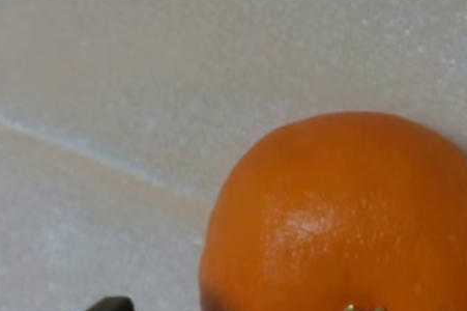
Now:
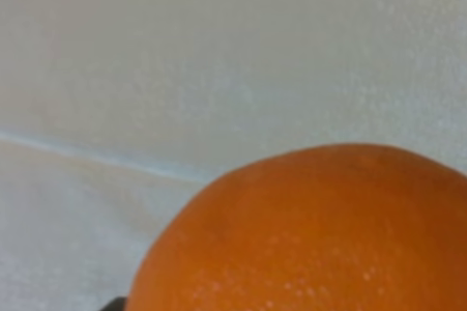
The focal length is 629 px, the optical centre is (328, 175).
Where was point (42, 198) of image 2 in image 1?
[121, 232]
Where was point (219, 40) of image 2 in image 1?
[403, 83]
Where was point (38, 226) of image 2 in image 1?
[107, 265]
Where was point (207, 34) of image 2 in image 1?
[391, 72]
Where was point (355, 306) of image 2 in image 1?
moved
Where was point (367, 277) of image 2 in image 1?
moved
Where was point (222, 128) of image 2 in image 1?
hidden
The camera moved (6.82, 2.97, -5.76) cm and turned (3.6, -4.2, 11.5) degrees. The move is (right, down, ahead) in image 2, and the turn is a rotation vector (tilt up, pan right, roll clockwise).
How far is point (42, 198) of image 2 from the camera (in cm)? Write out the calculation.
Same point in image 1: (121, 232)
Lens distortion: small
With the camera's turn undone = (121, 232) rotated by (-3.6, 4.2, -11.5) degrees = (188, 306)
Disparity in x = 188 - 42 = 146 px
Pixels from centre = 188 - 328 = -140 px
Depth = (focal length * move right - pixels from centre * move ahead) / disparity = (629 * 6.82 - (-140) * (-5.76)) / 146 = (4289.78 - 806.4) / 146 = 3483.38 / 146 = 23.9 cm
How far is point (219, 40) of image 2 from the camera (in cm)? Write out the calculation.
Same point in image 1: (403, 83)
Lens distortion: small
With the camera's turn undone = (403, 83) rotated by (-3.6, 4.2, -11.5) degrees = (433, 104)
Disparity in x = 433 - 219 = 214 px
Pixels from centre = 433 - 328 = 105 px
Depth = (focal length * move right - pixels from centre * move ahead) / disparity = (629 * 6.82 - 105 * (-5.76)) / 214 = (4289.78 - (-604.8)) / 214 = 4894.58 / 214 = 22.9 cm
